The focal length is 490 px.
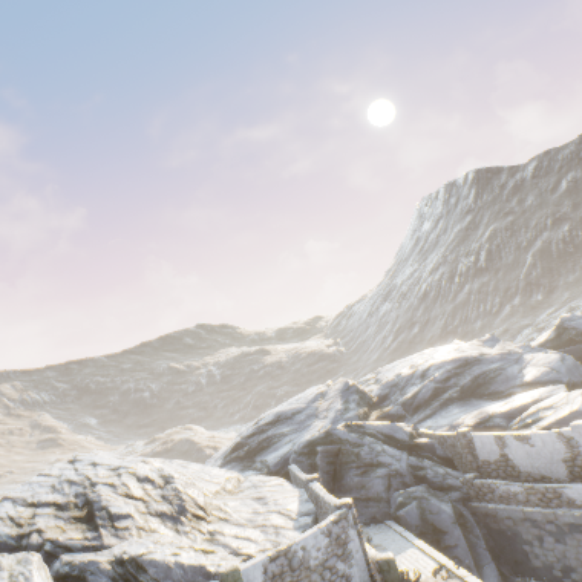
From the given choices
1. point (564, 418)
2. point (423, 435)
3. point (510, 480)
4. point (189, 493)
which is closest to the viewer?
point (189, 493)

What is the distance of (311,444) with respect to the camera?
32.1 meters

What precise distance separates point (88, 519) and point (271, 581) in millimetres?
9451

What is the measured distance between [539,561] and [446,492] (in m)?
4.51

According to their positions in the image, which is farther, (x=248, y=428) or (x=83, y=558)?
(x=248, y=428)

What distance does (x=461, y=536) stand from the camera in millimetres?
26563

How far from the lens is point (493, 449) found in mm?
27889

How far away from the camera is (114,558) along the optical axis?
17328mm

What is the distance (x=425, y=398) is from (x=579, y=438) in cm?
1468

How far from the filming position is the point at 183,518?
75.1 feet

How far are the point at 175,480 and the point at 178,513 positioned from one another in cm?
288

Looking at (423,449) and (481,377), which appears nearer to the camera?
(423,449)

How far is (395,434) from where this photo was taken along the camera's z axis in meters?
31.5

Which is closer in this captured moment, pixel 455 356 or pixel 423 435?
pixel 423 435

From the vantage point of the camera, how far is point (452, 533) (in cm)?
2671

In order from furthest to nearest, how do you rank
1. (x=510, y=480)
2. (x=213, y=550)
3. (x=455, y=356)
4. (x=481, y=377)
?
(x=455, y=356), (x=481, y=377), (x=510, y=480), (x=213, y=550)

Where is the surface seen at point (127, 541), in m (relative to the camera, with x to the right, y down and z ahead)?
(-6.37, 9.40, 19.07)

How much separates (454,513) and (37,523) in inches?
774

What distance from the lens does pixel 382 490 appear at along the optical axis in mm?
28466

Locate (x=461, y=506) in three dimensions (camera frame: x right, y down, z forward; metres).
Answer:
(8.16, 10.64, 28.00)

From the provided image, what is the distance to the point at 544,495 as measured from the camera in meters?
25.2

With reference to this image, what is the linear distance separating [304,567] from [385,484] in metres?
11.4

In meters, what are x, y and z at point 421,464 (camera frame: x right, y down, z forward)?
(6.72, 9.32, 29.77)
